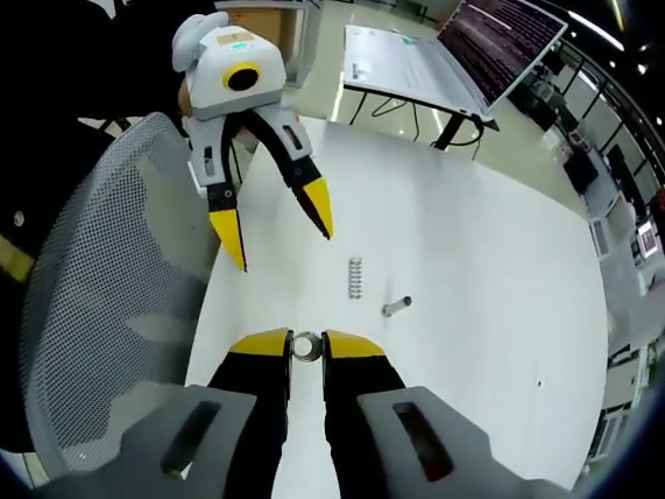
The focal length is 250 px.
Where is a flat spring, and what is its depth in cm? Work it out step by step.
Pixel: (356, 278)
Edge pixels: (355, 257), (355, 299)
Size in the image = 299 - 257 = 42 px
True size ≈ 5.4 cm
Depth = focal length · true size / size in the image = 250 · 5.4 / 42 = 32.1 cm
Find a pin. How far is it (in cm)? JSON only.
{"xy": [396, 307], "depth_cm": 24.9}
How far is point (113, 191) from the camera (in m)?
0.184
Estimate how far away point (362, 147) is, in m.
0.430
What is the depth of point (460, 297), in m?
0.298
